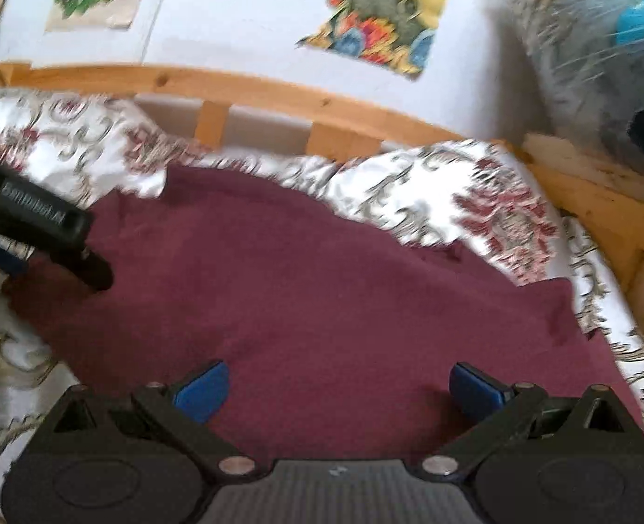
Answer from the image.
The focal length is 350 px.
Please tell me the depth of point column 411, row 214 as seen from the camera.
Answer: Its depth is about 36.7 cm.
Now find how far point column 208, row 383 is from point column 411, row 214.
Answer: The distance is about 30.6 cm.
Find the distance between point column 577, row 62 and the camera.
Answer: Looks like 31.4 cm.
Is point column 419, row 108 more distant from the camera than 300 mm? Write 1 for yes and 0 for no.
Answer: 1
